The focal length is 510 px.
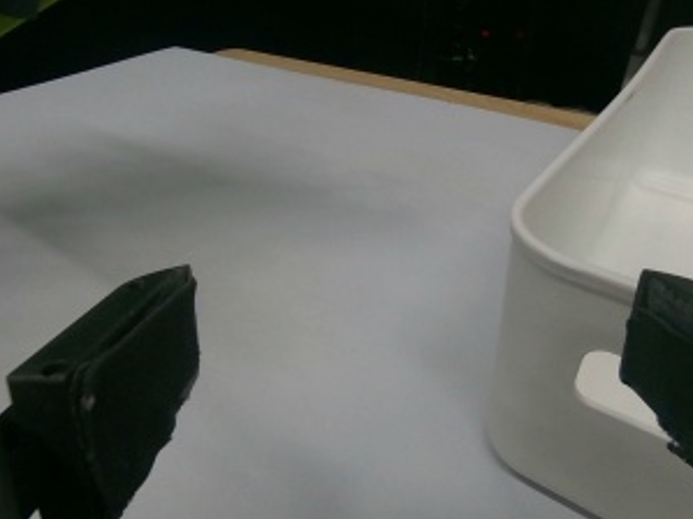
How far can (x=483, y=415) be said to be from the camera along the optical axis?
0.191m

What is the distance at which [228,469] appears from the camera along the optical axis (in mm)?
180

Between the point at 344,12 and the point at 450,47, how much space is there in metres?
0.404

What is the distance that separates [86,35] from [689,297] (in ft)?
4.575

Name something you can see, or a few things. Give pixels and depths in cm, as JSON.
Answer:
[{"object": "white bin", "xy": [680, 186], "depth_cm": 31.7}]

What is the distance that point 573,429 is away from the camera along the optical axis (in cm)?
13.7

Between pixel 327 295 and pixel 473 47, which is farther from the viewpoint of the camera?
pixel 473 47

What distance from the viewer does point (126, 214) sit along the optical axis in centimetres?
32.3

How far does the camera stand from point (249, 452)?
7.25 inches

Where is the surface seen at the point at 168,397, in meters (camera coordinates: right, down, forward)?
(-0.028, 0.022, 0.080)

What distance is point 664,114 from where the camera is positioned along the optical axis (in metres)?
0.309

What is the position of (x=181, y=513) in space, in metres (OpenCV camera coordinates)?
(-0.055, 0.085, 0.168)

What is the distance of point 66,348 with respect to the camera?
2.57 inches

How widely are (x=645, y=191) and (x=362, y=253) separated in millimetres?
192

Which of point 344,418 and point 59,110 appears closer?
point 344,418

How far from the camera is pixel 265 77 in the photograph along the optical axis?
0.546m

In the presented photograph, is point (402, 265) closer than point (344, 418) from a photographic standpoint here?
No

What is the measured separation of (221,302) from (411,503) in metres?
0.134
